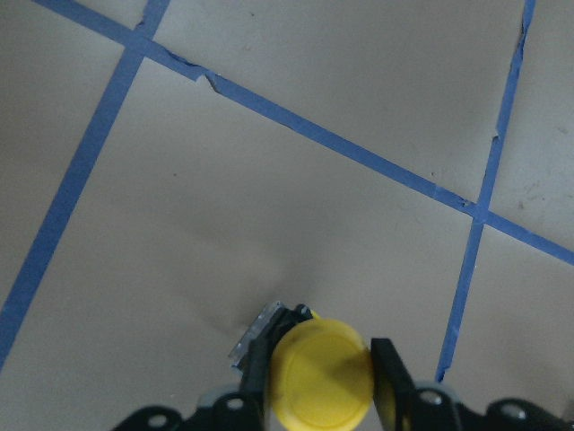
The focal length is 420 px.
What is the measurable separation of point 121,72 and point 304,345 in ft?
0.55

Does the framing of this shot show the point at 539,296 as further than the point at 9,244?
Yes

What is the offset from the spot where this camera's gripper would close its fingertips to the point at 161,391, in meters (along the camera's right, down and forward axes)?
(-0.075, 0.030, 0.047)

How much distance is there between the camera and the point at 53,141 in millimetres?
203

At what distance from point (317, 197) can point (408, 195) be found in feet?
0.21

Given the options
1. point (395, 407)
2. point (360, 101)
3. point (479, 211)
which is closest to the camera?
point (395, 407)

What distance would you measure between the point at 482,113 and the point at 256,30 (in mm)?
169

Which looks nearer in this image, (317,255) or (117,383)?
(117,383)

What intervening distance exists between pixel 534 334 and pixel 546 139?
145 mm

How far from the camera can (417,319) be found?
26.1cm

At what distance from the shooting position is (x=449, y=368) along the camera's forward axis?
265mm

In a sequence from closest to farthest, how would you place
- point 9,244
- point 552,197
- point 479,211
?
point 9,244 < point 479,211 < point 552,197

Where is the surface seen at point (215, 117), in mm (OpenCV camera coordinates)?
(-41, -55, 231)

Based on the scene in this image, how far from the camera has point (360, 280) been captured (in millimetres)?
250

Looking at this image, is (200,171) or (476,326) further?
(476,326)

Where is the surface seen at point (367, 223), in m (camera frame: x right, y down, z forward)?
(0.048, 0.005, 0.256)

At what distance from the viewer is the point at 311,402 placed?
5.48 inches

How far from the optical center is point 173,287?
0.703 feet

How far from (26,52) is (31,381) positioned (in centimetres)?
15.6

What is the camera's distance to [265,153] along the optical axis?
0.24 m

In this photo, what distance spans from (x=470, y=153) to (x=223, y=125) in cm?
17.2

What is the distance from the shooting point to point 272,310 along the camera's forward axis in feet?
0.70

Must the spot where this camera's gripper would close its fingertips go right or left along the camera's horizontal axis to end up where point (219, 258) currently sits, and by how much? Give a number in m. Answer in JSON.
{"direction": "left", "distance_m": 0.049}

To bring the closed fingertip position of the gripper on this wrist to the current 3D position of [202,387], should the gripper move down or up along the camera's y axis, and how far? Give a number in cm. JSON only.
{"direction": "down", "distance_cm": 3.0}

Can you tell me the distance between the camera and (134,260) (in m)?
0.21

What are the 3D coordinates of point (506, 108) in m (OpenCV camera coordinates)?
(0.159, -0.079, 0.305)

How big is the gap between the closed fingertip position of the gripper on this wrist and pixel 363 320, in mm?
94
